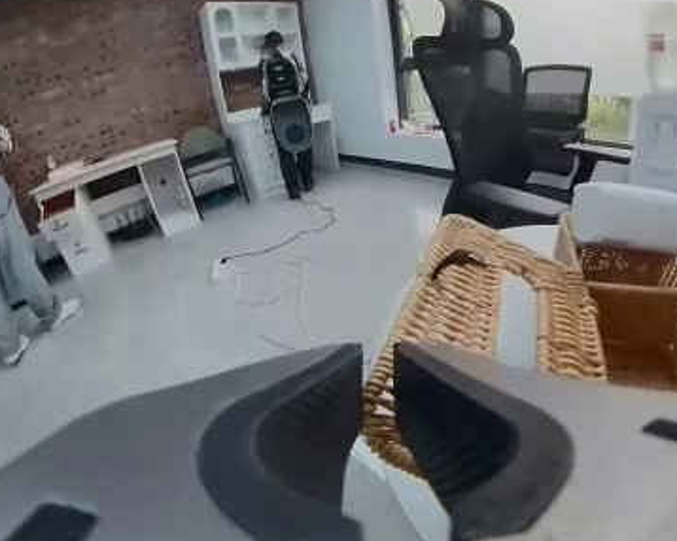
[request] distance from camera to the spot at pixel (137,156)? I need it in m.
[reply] Approx. 1.886 m
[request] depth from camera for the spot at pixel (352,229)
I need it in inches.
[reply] Approx. 75.4 in
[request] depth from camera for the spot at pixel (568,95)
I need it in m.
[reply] Approx. 1.197 m
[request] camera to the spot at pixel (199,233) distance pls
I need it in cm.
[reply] Approx. 226.7 cm
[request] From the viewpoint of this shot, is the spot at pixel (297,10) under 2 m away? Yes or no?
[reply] No
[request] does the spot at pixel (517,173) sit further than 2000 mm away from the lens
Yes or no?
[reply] No
